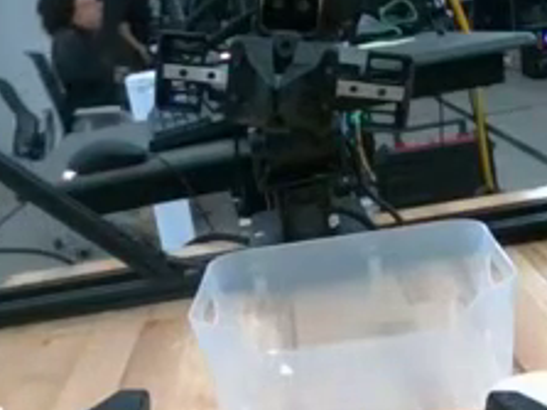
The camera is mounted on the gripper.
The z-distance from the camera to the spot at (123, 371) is 0.615m.
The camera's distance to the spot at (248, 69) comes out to 0.559m.
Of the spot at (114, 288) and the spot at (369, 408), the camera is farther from the spot at (114, 288).
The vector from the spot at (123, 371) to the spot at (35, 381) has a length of 0.076m.
